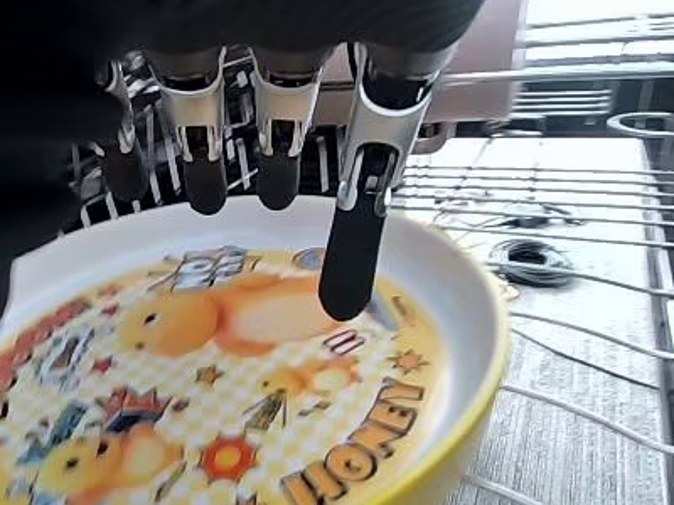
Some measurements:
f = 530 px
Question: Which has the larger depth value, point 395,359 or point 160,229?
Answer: Point 160,229

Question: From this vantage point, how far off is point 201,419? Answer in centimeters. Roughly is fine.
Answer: 16 cm

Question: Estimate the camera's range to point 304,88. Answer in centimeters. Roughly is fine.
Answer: 13 cm

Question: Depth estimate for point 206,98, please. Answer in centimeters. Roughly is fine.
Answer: 13 cm

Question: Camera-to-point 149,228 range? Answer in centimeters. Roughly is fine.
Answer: 25 cm

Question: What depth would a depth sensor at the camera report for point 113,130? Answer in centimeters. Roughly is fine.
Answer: 6 cm

